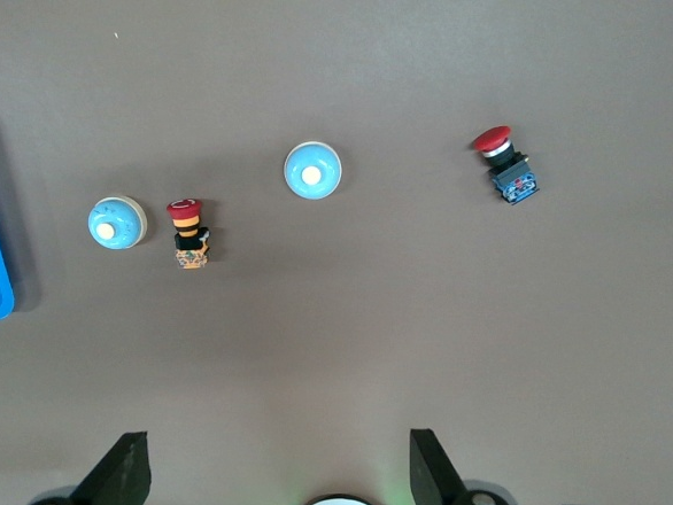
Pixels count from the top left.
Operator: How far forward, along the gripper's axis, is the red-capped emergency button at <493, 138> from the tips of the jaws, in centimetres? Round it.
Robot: Roughly 31 cm ahead of the tips.
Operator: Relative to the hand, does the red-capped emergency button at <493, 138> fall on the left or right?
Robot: I'm going with right.
